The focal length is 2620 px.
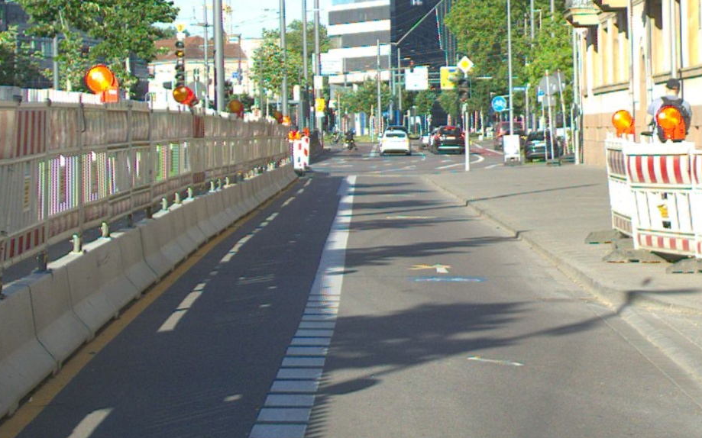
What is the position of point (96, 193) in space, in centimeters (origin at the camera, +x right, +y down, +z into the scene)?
(-173, -17, 1792)

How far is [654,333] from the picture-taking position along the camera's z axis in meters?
18.6

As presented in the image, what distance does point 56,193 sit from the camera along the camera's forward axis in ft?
51.1

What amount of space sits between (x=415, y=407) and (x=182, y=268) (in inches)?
408

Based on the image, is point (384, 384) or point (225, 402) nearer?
point (225, 402)

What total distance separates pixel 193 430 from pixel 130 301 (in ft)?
21.3

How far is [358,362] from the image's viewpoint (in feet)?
53.2

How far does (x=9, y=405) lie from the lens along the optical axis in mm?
12667

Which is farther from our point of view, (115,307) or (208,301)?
(208,301)

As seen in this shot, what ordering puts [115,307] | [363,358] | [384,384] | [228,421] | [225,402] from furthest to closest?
[115,307] → [363,358] → [384,384] → [225,402] → [228,421]

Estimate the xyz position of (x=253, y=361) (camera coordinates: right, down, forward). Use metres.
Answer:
(-0.60, 0.88, 16.24)

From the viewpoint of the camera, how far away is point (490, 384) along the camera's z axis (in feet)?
49.2

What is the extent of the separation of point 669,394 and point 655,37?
51.8 metres

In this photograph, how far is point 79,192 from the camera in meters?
16.9

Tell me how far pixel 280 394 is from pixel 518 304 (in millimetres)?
7142

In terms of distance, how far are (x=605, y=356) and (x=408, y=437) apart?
4254mm

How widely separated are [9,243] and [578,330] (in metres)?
6.47

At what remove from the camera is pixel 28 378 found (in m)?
13.4

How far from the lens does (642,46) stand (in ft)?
237

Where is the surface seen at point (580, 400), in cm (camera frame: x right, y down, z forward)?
(124, 98, 1414)

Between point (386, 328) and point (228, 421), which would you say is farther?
point (386, 328)

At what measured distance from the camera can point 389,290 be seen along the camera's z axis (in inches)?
897

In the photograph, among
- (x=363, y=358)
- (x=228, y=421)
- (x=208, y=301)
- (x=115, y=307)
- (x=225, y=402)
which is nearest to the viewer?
(x=228, y=421)
